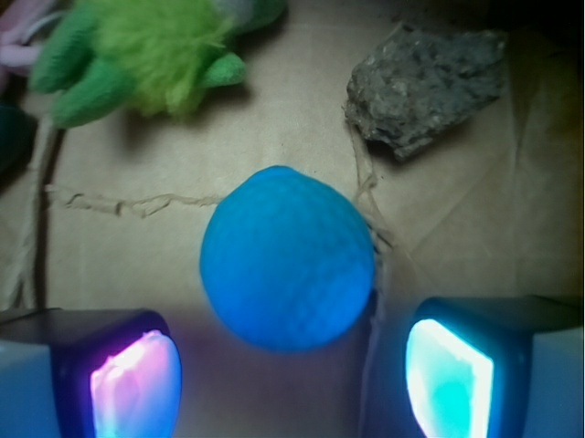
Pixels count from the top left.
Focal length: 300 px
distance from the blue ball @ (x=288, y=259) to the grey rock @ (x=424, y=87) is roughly 0.05 m
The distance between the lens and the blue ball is 0.06 m.
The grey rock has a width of 0.04 m.
